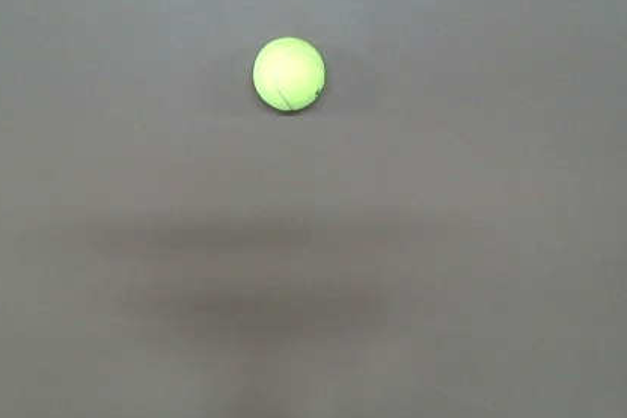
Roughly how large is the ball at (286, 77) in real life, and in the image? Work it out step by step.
True span ≈ 6.4 cm
Endpoints: (269, 104), (309, 44)
Apparent span = √((309 − 269)² + (104 − 44)²) = 72 px
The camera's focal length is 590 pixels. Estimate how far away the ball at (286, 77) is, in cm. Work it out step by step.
Depth = focal length × true span ÷ apparent span = 590 × 6.4 ÷ 72 = 52.4 cm
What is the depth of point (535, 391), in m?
0.655
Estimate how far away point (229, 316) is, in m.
0.636
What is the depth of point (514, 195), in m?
0.597
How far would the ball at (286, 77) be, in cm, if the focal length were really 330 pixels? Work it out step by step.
Depth = focal length × true span ÷ apparent span = 330 × 6.4 ÷ 72 = 29.3 cm
